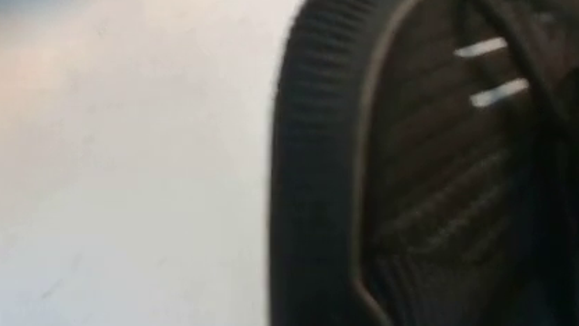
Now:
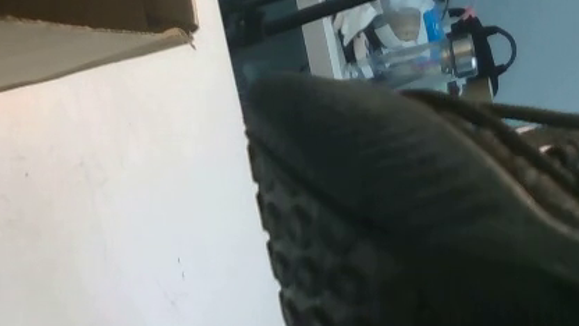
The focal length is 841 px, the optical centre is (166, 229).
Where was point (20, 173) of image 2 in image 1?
[185, 26]
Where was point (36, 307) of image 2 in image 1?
[207, 157]
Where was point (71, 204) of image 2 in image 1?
[236, 57]
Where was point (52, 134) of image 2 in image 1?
out of view
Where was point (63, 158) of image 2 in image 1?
[226, 11]
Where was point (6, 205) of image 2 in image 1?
[173, 58]
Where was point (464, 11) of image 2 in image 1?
out of view
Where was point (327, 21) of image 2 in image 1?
out of view
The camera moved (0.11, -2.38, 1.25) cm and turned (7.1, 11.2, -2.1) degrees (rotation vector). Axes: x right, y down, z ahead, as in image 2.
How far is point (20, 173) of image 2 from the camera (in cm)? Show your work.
Same point in image 1: (185, 26)
Lens distortion: small
Corrected for the turn = (185, 26) rotated by (-7.1, -11.2, 2.1) degrees = (26, 130)
Shift in y = 130 − 173 = -43 px
Pixels from centre = 130 − 229 = -99 px
Depth = (focal length × move down − pixels from centre × move ahead) / shift = (841 × (-2.38) − (-99) × 1.25) / (-43) = (-2001.58 − (-123.75)) / (-43) = -1877.83 / (-43) = 43.7 cm
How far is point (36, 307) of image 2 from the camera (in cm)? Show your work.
Same point in image 1: (207, 157)
Lens distortion: small
Corrected for the turn = (207, 157) rotated by (-7.1, -11.2, 2.1) degrees = (42, 260)
Shift in y = 260 − 307 = -47 px
Pixels from centre = 260 − 229 = 31 px
Depth = (focal length × move down − pixels from centre × move ahead) / shift = (841 × (-2.38) − 31 × 1.25) / (-47) = (-2001.58 − 38.75) / (-47) = -2040.33 / (-47) = 43.4 cm
